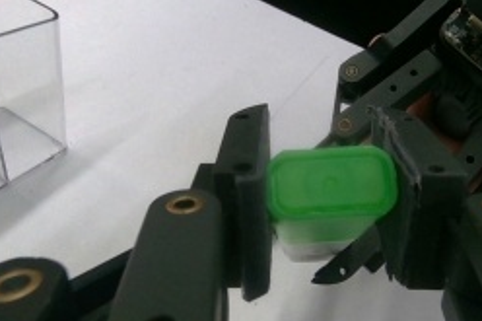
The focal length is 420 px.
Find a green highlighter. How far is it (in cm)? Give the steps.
Location: (333, 183)
Opposite edges: (269, 203), (393, 203)
Span in pixels = 393 − 269 = 124 px
Physical span ≈ 2.6 cm
Distance from the camera = focal length × physical span / span in pixels = 420 × 2.6 / 124 = 8.8 cm
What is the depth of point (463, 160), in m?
0.15
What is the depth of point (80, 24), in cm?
35.6
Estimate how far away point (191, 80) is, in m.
0.34
